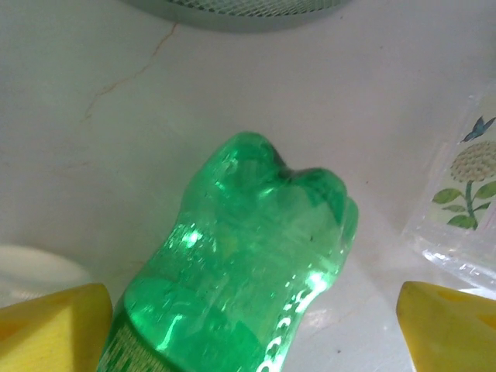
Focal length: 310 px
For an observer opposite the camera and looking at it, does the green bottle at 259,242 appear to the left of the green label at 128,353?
yes
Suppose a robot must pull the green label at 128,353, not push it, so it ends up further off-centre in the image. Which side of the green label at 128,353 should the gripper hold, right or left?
left
